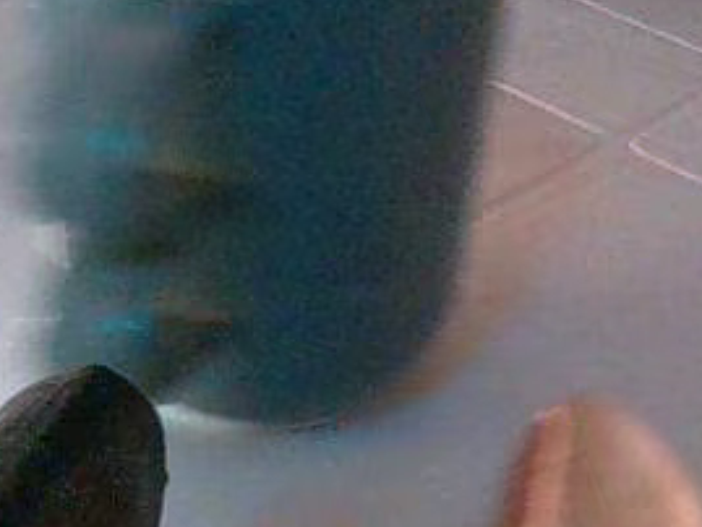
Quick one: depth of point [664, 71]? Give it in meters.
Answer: 0.376 meters
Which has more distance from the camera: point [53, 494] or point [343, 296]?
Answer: point [343, 296]
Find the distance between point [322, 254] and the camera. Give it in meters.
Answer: 0.159 meters
